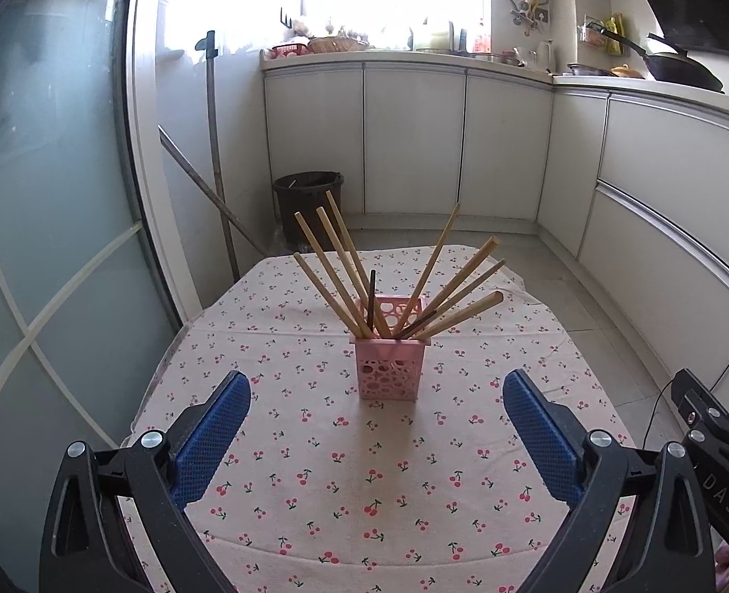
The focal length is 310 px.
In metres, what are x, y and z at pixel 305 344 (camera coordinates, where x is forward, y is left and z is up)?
(0.433, 0.083, -0.067)

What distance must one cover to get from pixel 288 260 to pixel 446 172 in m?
0.864

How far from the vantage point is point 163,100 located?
0.466 metres

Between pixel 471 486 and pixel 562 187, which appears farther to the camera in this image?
pixel 562 187

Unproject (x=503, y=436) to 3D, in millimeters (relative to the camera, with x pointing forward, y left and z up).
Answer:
(297, -151, -156)

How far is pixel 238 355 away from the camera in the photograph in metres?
0.413

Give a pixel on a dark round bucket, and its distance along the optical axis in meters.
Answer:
(309, 200), 1.000 meters

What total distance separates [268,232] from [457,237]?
0.808 metres

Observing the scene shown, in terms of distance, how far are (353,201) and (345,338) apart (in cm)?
96.8

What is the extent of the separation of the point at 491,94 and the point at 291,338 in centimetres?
118.5

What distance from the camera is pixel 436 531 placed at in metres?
0.219

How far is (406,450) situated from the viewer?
29.7 centimetres

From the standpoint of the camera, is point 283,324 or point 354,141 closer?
point 283,324

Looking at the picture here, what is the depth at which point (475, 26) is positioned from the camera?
1.178 m

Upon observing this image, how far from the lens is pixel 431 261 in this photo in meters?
0.318

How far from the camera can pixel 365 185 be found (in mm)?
1247

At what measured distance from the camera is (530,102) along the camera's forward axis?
3.201 feet
